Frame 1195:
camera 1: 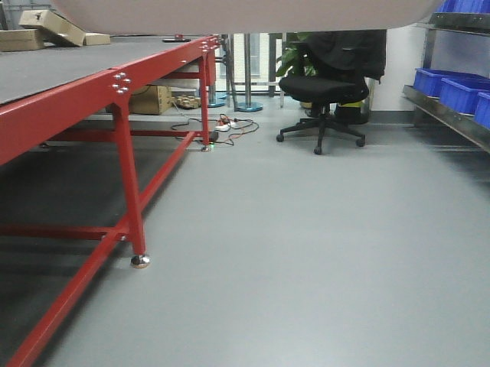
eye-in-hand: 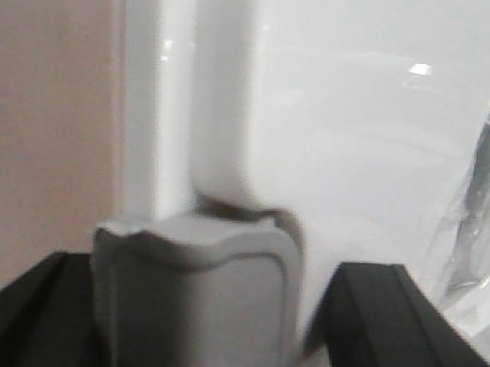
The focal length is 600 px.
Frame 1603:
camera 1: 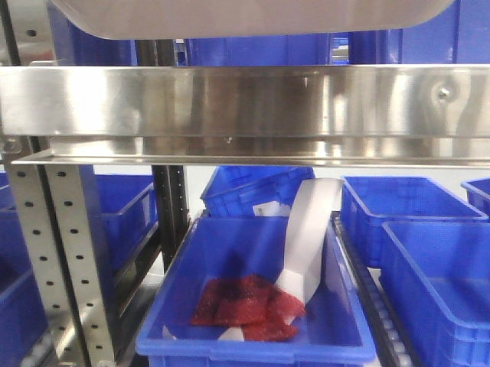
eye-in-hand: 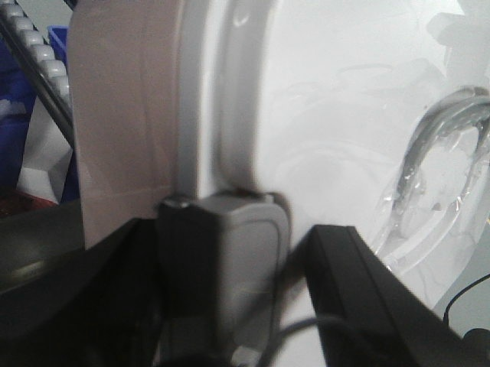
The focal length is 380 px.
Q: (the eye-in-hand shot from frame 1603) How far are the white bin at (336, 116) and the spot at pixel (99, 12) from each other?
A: About 72 mm.
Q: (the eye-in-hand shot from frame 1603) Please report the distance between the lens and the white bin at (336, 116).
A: Roughly 112 mm.
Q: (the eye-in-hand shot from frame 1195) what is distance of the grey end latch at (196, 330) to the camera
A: The depth is 87 mm.
